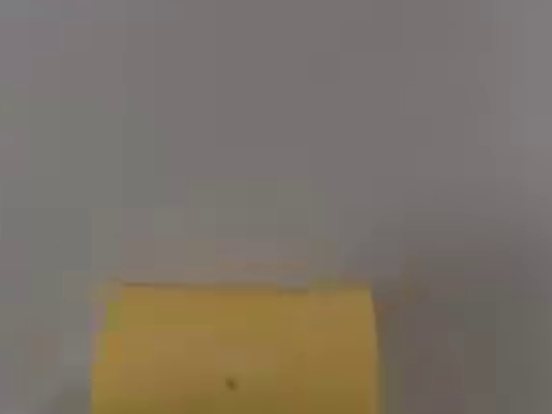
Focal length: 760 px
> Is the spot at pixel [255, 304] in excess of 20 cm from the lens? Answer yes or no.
No
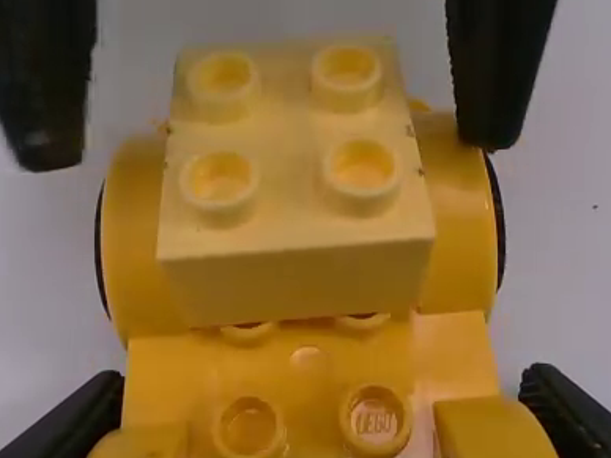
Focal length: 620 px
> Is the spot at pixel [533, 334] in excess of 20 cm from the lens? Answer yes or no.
No
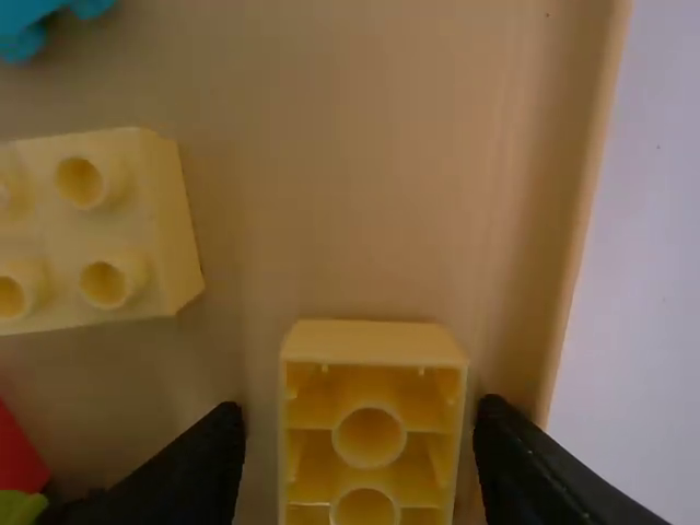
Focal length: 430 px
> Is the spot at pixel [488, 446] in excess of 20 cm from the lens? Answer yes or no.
No
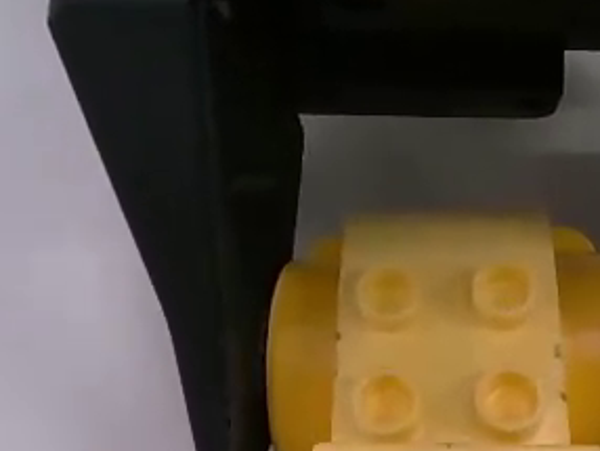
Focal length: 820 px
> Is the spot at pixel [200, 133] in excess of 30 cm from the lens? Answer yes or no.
No
